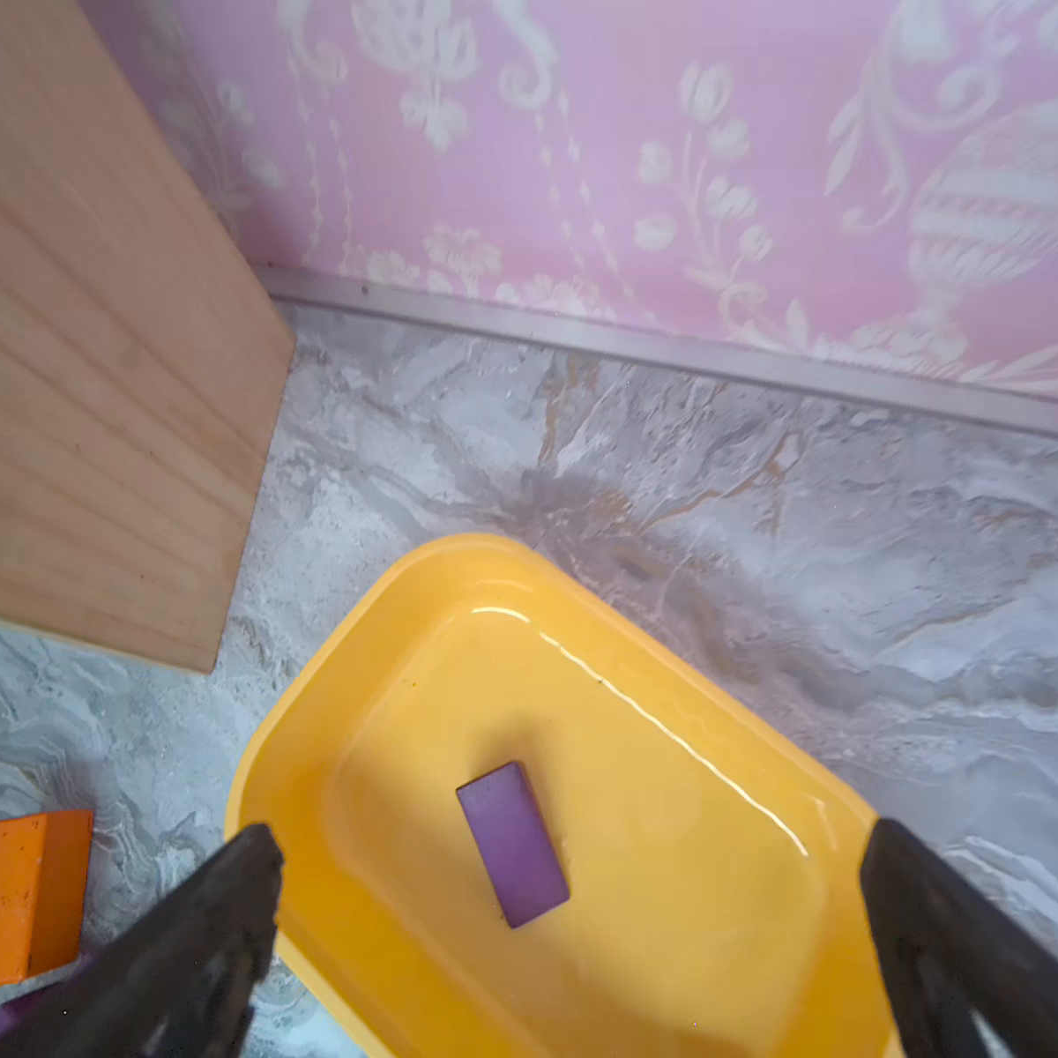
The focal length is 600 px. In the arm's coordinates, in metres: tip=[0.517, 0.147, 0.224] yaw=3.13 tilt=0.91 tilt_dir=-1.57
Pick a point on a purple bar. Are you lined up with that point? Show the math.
Purple bar: pixel (499, 802)
Spot straight below the gripper: (569, 833)
Error right in the image ≈ -0.031 m
Error up in the image ≈ 0.011 m
Image right, in the arm's axes = (cos(yaw), sin(yaw)) = (cos(3.13), sin(3.13)) = (-1.000, 0.012)
Image up, in the arm's axes = (-sin(yaw), cos(yaw)) = (-0.012, -1.000)
Move = error right · image right + error up · image up = -0.031 · (-1.000, 0.012) + 0.011 · (-0.012, -1.000) = (0.031, -0.011) m
New position = tip + move = (0.517, 0.147) + (0.031, -0.011) = (0.548, 0.136) m
Distance to move = √(0.031² + (-0.011)²) = 0.033 m
Lined up (within 0.02 m)? 0.033 ≥ 0.02, so no
